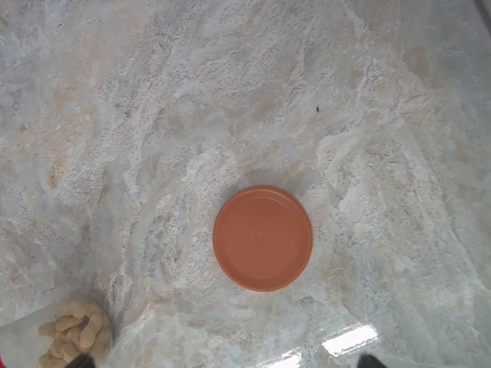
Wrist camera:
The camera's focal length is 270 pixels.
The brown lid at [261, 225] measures 80 mm across.
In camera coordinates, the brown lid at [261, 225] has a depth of 223 mm.
